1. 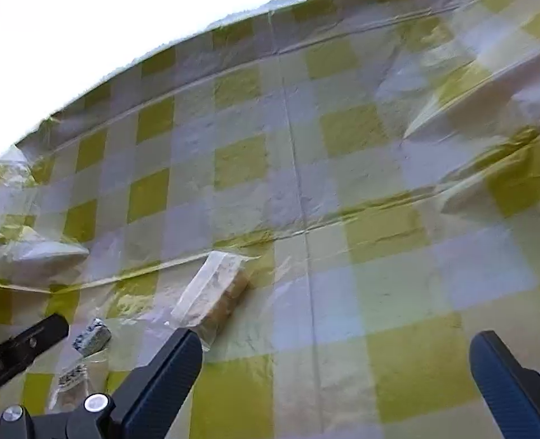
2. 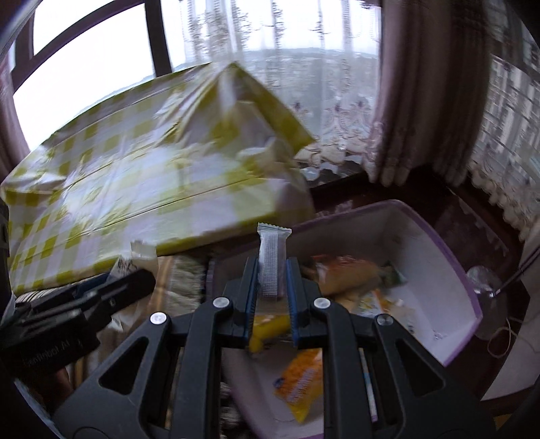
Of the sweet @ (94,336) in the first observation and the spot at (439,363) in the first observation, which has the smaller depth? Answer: spot at (439,363) in the first observation
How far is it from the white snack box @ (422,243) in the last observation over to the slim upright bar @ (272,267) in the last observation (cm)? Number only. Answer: 28.5
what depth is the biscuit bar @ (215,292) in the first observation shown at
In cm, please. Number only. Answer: 23.5
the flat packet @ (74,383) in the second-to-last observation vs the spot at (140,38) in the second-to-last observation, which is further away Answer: spot at (140,38) in the second-to-last observation
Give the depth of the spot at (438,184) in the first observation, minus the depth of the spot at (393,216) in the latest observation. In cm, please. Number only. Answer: -7.2
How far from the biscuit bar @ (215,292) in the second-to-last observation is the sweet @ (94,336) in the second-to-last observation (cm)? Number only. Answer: 12.1
